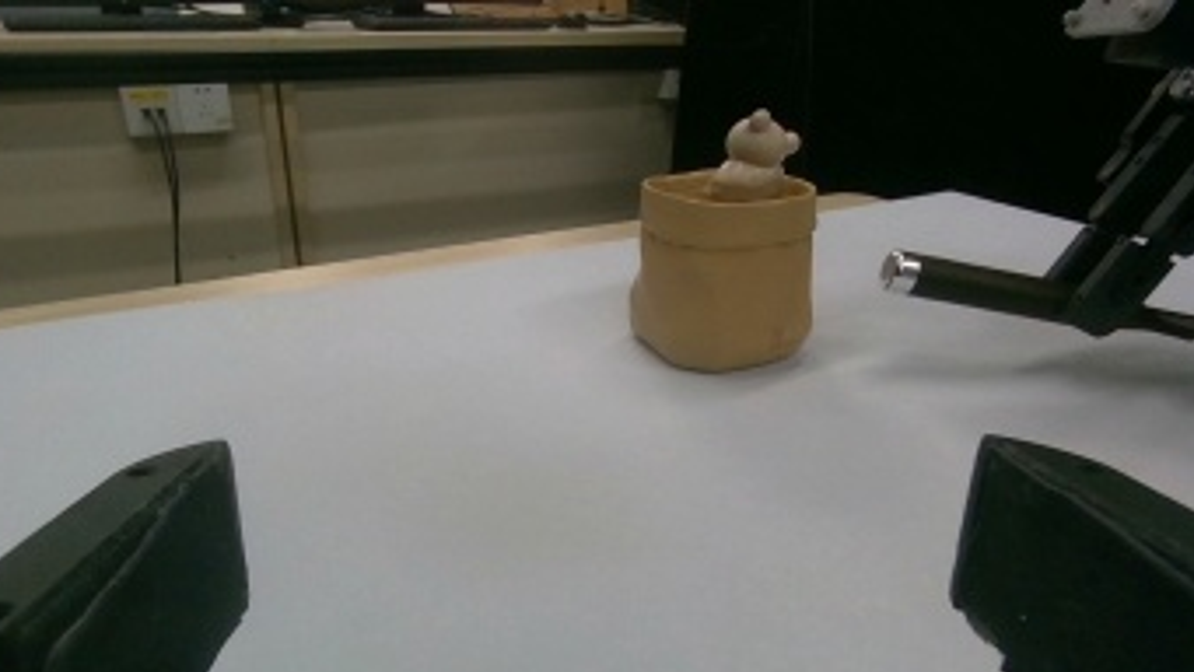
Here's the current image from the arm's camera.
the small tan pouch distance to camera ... 12.8 inches
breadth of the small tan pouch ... 2.9 inches
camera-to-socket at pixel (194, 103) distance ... 50.6 inches
